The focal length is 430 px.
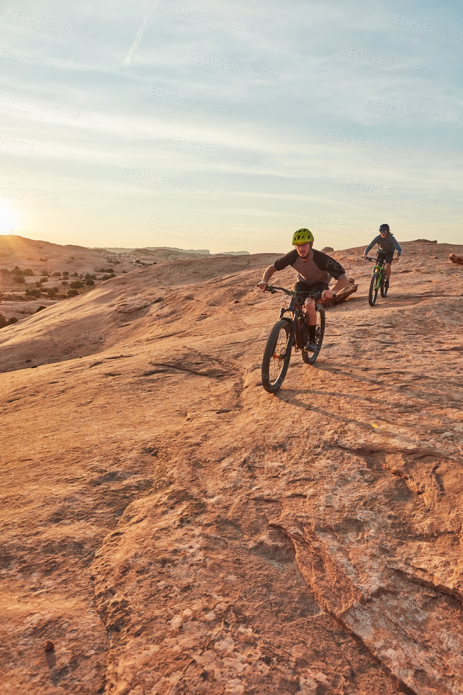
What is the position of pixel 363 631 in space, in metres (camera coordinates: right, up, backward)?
(0.81, -1.73, -2.62)

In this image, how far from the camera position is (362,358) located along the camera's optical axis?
23.4 feet

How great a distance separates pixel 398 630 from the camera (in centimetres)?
261

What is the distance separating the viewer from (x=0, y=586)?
2.95 metres

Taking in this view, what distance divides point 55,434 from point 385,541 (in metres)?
4.13

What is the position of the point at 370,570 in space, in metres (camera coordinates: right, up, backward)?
(0.97, -1.55, -3.00)

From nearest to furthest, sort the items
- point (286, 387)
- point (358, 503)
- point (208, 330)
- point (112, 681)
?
point (112, 681) → point (358, 503) → point (286, 387) → point (208, 330)

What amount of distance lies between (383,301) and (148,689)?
36.2ft

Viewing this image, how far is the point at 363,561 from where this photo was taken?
10.1ft

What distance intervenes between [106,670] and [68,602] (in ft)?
1.93

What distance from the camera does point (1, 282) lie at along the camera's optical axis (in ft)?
141

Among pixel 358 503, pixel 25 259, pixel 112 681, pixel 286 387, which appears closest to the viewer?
pixel 112 681

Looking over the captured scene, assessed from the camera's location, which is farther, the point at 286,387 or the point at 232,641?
the point at 286,387

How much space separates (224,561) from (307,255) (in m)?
4.40

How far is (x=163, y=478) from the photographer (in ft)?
13.6

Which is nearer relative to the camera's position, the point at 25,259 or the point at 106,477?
the point at 106,477

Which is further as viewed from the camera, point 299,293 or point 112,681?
point 299,293

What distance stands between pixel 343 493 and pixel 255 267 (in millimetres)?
17548

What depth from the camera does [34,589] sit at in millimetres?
2926

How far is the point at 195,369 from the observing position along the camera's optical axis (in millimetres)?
7742

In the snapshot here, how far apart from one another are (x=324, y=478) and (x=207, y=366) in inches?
164

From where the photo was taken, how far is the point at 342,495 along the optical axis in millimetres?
3689

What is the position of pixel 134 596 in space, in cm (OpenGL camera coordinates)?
(-64, -164, -284)
